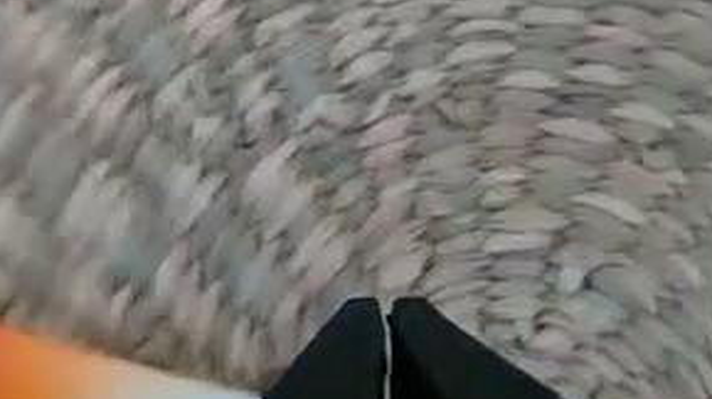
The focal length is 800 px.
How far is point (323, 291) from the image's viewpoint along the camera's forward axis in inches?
6.52

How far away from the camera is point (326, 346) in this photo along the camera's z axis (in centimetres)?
8.7

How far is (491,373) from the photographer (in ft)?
0.26

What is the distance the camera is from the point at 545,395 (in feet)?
0.25
